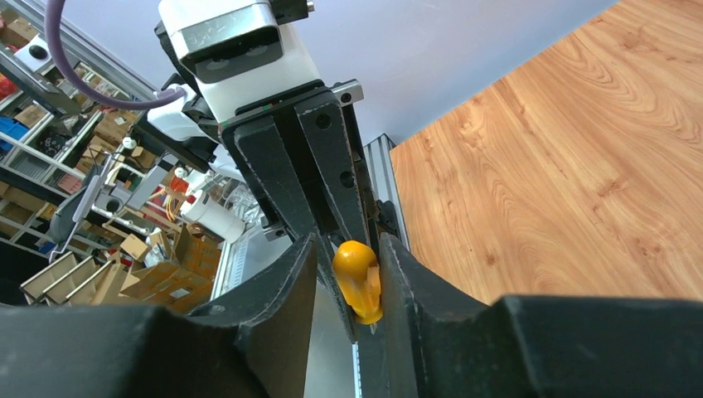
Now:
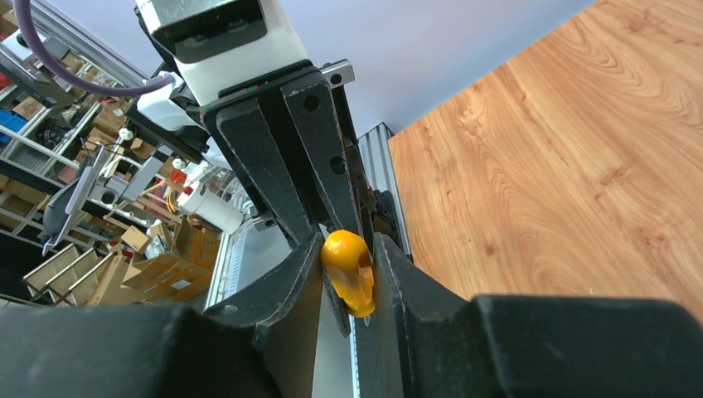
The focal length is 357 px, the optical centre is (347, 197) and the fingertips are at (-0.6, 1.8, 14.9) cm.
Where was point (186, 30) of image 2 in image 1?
[208, 53]
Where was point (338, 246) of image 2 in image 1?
[348, 256]
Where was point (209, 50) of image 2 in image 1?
[228, 71]
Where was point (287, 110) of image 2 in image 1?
[300, 128]
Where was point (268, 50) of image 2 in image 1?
[283, 71]
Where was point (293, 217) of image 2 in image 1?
[305, 228]
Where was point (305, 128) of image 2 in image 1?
[317, 144]
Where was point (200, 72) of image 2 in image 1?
[219, 91]
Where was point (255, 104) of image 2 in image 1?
[271, 122]
